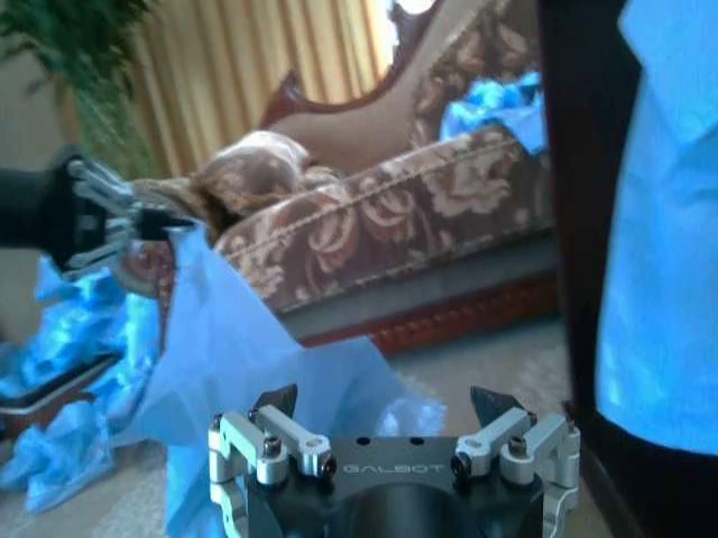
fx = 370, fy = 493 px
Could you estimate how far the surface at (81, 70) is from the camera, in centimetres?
177.2 cm

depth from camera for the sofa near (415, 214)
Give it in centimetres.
92.4 cm

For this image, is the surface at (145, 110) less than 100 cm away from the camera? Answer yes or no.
No

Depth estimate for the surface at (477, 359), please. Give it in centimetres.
104.7 cm

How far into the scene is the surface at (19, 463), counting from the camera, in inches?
45.4 in

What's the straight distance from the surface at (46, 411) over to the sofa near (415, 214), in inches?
54.3 in

